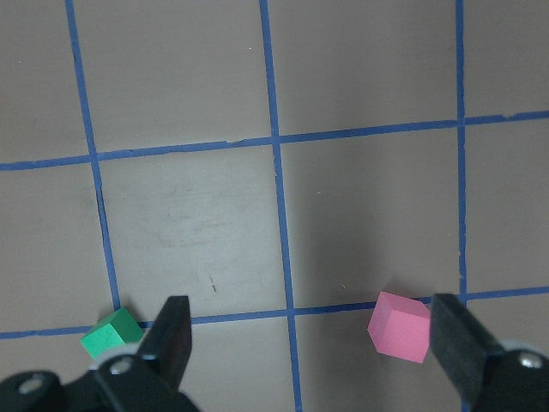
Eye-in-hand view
[request] If you number the objects in this photo along a horizontal line so that the pink cube seen at [401, 326] gets a smaller number than the green cube seen at [111, 334], do you start counting from the left or right?
[reply] Right
[request] When the pink cube seen at [401, 326] is pulled away from the green cube seen at [111, 334], which side of the pink cube seen at [401, 326] goes first, right or left?
[reply] Right
